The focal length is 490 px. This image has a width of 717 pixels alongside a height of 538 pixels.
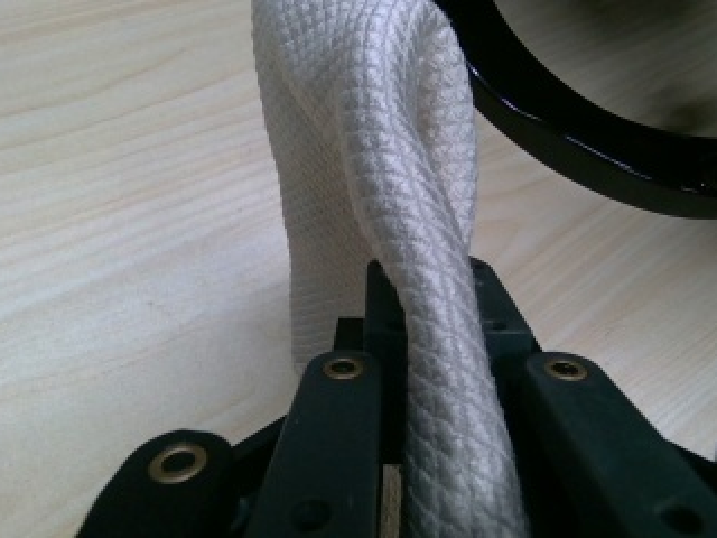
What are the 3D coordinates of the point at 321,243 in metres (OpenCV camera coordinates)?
(-0.009, -0.007, 0.126)

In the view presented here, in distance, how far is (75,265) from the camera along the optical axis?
0.172 metres

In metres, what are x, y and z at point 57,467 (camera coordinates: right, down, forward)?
(-0.090, 0.059, 0.148)

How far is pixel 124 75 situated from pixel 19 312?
104mm

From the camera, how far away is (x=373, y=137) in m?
0.082

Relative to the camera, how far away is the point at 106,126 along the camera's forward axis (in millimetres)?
194

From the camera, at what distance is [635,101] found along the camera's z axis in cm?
25.3

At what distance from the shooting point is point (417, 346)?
2.97 inches

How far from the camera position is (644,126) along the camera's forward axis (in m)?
0.225

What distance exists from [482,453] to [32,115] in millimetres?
206

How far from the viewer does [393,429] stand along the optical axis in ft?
0.260

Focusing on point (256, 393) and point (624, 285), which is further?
point (624, 285)

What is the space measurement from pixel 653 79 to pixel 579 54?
0.045m

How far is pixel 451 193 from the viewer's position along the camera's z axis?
100 mm

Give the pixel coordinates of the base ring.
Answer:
(606, 146)

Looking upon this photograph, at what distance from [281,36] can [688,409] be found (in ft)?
0.669

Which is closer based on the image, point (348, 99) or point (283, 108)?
point (348, 99)
